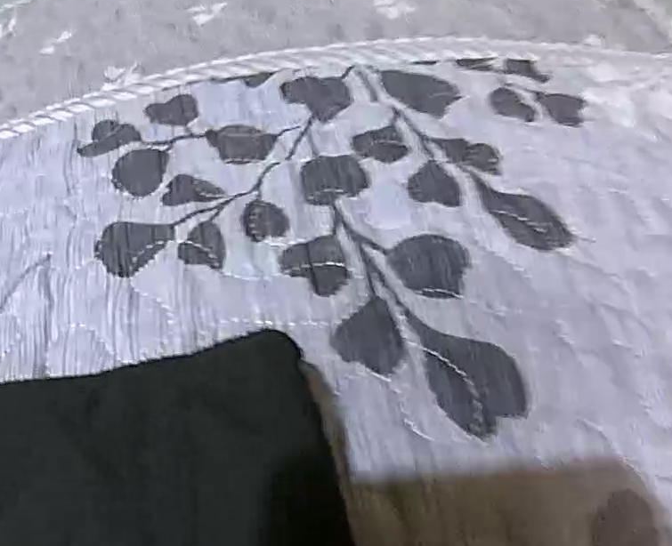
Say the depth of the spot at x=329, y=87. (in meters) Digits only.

0.205

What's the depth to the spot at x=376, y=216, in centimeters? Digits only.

16.7

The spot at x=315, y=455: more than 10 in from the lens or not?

No.

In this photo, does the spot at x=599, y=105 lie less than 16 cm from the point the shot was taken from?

No.

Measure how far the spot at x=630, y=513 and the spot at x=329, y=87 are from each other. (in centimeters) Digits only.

17.4

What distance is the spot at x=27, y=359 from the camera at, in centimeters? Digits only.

14.1

